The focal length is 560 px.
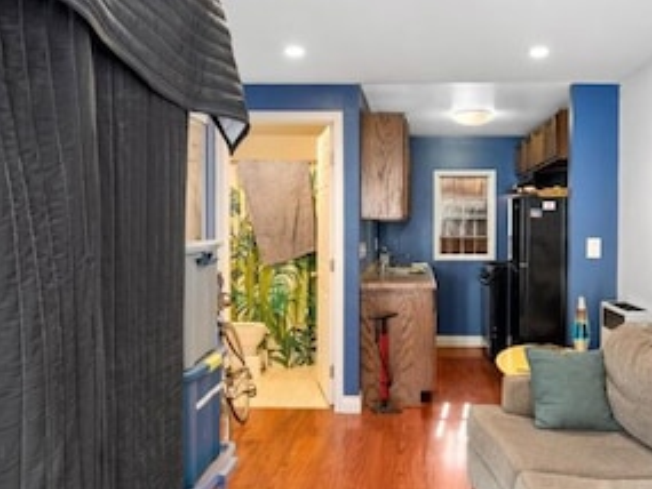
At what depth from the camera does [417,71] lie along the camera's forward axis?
3.64 m

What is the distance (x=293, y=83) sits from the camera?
415cm

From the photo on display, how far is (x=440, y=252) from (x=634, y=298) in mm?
2814

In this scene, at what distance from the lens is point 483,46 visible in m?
3.04

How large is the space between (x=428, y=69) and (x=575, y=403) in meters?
2.24

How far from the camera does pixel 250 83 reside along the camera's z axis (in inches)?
163

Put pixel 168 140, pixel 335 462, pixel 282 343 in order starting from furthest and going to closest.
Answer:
1. pixel 282 343
2. pixel 335 462
3. pixel 168 140

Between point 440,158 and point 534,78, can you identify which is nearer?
point 534,78

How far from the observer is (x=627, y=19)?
2.50m

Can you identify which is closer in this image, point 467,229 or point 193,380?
point 193,380

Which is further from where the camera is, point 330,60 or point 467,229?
point 467,229

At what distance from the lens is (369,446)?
357cm

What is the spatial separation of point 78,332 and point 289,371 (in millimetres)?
4386

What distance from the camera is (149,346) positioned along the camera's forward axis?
4.99ft

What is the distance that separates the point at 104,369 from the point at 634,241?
3299mm

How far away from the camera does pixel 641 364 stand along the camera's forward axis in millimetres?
2209

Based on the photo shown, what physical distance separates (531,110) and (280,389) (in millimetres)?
3173

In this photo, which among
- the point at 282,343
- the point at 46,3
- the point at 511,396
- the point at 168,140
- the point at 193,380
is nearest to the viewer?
the point at 46,3

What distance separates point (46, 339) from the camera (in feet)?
3.07

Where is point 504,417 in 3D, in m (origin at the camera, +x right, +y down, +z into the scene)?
(0.86, 0.80, 2.58)

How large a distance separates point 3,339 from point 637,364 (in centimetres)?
226

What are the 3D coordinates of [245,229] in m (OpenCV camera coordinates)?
(-0.67, -0.16, 5.44)

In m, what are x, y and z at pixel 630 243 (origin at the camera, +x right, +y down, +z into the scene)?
(2.05, -0.01, 3.47)
